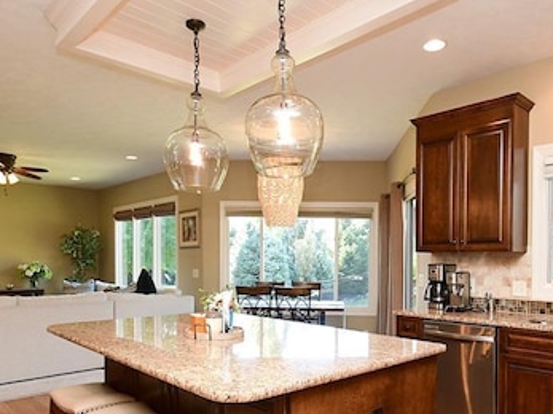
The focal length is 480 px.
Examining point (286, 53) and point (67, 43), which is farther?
point (67, 43)

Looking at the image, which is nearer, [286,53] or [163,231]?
[286,53]

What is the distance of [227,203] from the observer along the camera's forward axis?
715 cm

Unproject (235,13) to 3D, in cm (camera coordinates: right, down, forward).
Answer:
(-23, -113, 302)

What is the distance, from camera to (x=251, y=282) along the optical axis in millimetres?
7240

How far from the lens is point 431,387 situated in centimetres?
211

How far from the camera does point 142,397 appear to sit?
2580mm

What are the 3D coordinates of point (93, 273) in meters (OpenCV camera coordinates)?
(-3.65, 1.39, 9.86)

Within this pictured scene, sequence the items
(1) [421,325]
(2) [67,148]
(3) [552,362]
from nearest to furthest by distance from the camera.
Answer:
(3) [552,362], (1) [421,325], (2) [67,148]

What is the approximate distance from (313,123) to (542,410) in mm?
2237

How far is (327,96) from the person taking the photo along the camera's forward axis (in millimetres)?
4321

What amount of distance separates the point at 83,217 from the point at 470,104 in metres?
8.31

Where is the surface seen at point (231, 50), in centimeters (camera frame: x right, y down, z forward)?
(-30, -108, 354)

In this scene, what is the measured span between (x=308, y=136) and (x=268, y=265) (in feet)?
16.7

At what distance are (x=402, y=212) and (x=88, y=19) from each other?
4.10 m

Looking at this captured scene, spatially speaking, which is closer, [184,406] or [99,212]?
[184,406]

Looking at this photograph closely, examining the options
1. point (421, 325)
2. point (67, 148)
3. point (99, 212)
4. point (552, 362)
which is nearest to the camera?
point (552, 362)

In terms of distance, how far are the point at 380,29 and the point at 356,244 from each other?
453 cm

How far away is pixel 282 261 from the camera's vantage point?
7.25 metres

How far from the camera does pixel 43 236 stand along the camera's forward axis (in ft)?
30.8

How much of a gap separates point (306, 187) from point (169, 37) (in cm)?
393

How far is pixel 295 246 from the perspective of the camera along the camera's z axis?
23.7ft

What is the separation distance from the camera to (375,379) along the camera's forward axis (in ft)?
6.10
